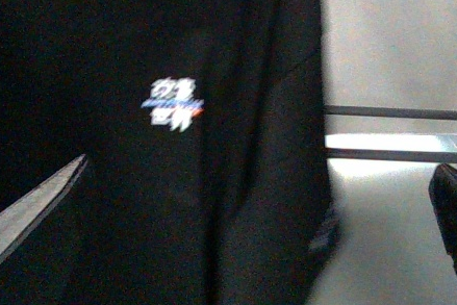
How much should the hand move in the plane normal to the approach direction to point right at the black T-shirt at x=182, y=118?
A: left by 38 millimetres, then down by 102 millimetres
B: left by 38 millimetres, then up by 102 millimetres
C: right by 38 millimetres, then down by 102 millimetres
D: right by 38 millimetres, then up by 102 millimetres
A: left by 38 millimetres, then down by 102 millimetres
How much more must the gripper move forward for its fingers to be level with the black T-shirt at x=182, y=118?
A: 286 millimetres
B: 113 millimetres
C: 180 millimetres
C: 180 millimetres
